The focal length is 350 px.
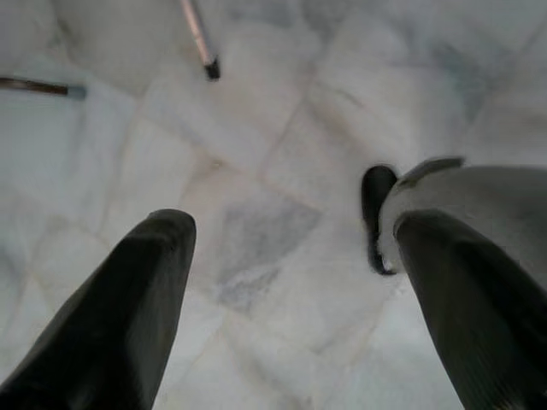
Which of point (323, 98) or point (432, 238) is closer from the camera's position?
point (432, 238)

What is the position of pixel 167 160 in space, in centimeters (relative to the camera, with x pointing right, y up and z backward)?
(-20.5, 8.7, -65.4)

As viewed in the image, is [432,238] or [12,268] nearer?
[432,238]

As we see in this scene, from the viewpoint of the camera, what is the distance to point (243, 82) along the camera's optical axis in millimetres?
620

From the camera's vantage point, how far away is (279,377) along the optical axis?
65.9 cm

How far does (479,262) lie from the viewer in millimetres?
68

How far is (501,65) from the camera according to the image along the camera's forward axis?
560 millimetres

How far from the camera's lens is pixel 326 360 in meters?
0.643

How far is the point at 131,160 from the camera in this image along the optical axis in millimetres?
665

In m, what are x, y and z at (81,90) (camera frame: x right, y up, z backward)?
(-0.379, 0.225, -0.669)

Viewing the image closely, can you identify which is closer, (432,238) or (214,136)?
(432,238)

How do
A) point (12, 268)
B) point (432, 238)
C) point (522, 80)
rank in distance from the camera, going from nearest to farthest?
point (432, 238), point (522, 80), point (12, 268)

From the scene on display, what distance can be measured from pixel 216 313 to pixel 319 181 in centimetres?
31.8

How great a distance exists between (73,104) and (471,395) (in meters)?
0.787

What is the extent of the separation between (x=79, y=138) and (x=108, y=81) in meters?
0.128

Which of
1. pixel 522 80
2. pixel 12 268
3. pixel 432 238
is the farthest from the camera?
pixel 12 268

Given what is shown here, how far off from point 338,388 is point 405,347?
0.146 meters

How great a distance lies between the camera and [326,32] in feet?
1.948

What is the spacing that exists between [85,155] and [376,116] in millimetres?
558

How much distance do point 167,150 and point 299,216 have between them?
0.905 ft

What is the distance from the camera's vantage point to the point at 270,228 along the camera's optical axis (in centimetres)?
63.8

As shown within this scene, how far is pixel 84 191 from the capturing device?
69.0cm

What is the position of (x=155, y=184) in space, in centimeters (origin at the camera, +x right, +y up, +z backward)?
(-23.2, 4.3, -66.2)
